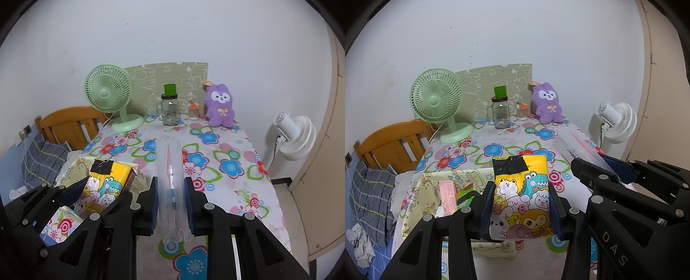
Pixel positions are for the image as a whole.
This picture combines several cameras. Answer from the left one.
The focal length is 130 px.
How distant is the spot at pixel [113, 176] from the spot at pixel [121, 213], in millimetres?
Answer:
A string stretched from the spot at pixel [121, 213] to the spot at pixel [113, 176] would measure 60 mm.
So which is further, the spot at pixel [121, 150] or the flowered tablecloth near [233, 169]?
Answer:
In terms of distance to the camera, between the spot at pixel [121, 150] and the flowered tablecloth near [233, 169] the larger belongs to the spot at pixel [121, 150].
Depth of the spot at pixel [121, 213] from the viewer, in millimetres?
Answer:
The distance from the camera to the spot at pixel [121, 213] is 70 mm.
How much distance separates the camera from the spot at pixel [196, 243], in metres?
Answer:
Along the camera's viewing axis, the spot at pixel [196, 243] is 0.215 m out.
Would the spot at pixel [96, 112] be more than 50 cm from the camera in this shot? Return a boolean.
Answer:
True
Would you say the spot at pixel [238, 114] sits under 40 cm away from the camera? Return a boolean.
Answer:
False
